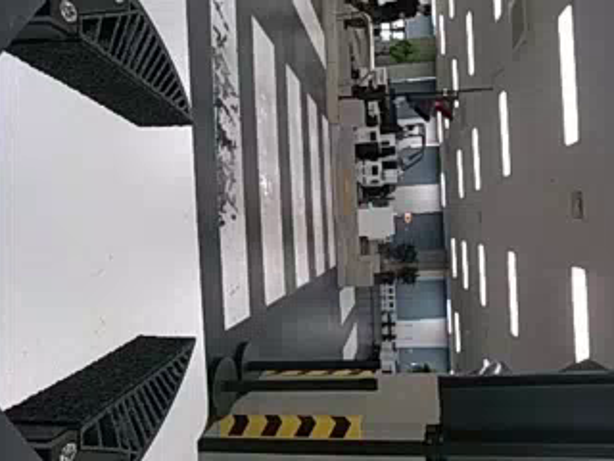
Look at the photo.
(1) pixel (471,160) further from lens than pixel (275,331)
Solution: yes
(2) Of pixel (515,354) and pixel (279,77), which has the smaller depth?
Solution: pixel (279,77)
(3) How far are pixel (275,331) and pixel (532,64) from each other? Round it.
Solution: 423 cm
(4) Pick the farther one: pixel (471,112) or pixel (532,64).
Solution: pixel (471,112)
